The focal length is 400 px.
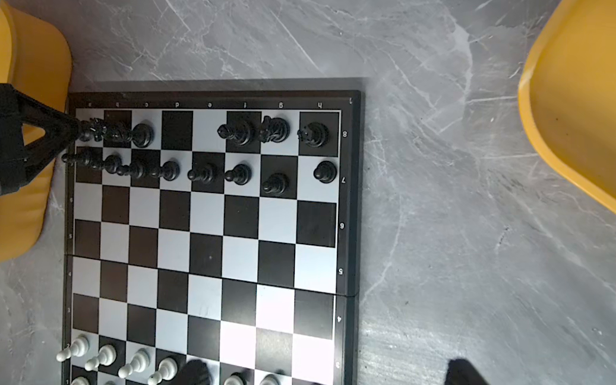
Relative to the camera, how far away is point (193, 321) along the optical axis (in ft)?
1.15

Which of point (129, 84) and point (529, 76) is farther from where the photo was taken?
point (129, 84)

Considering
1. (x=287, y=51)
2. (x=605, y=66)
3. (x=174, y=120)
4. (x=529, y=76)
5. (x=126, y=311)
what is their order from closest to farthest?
(x=529, y=76)
(x=605, y=66)
(x=287, y=51)
(x=174, y=120)
(x=126, y=311)

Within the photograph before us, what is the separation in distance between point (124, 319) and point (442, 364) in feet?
0.89

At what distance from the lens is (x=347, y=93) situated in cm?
29.0

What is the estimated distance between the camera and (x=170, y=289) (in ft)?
1.17

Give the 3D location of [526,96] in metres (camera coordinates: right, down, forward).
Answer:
(0.117, -0.049, 0.206)

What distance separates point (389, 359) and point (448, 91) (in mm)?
193

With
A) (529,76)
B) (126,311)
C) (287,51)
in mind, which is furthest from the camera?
(126,311)

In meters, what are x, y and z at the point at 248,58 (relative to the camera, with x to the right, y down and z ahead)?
(-0.050, -0.107, 0.332)

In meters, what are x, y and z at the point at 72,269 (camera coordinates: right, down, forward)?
(-0.219, 0.065, 0.394)

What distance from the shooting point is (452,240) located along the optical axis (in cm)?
28.9

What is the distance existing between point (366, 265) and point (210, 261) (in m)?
0.13

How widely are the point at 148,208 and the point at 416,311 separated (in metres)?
0.24

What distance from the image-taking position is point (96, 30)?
384 mm

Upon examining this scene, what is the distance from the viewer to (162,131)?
1.140 feet

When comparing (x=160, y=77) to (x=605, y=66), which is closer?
(x=605, y=66)

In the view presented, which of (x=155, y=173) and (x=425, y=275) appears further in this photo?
(x=155, y=173)

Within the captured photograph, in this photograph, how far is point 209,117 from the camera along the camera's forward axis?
13.00 inches

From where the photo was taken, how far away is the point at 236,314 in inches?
13.24

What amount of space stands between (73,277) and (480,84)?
0.39m

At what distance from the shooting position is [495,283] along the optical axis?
0.28m

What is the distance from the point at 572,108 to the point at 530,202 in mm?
64
